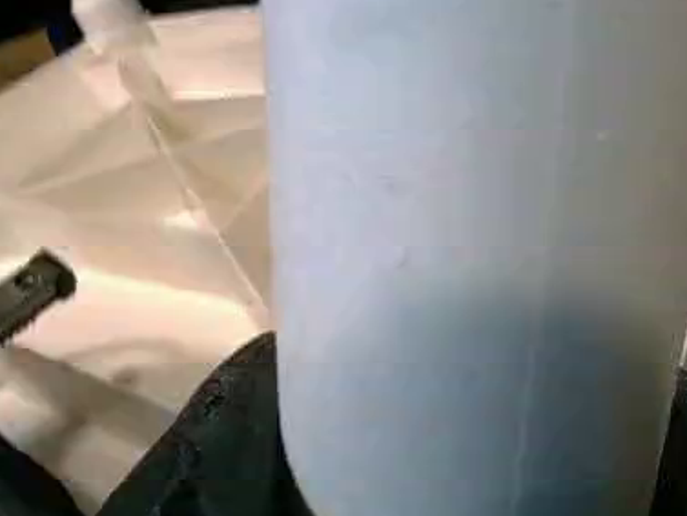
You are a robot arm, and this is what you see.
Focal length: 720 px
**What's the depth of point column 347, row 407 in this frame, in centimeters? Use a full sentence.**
Point column 347, row 407 appears at a camera distance of 6.5 centimeters.

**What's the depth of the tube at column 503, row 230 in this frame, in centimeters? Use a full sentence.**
From where the picture was taken, the tube at column 503, row 230 is about 5.5 centimeters away.

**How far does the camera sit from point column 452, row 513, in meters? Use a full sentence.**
Point column 452, row 513 lies at roughly 0.063 meters from the camera.

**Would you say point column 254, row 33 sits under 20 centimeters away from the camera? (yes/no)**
No.

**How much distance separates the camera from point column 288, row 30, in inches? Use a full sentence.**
In this image, the depth of point column 288, row 30 is roughly 2.3 inches.

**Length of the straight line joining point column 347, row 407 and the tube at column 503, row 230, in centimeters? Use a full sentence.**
Point column 347, row 407 and the tube at column 503, row 230 sit about 2.2 centimeters from each other.

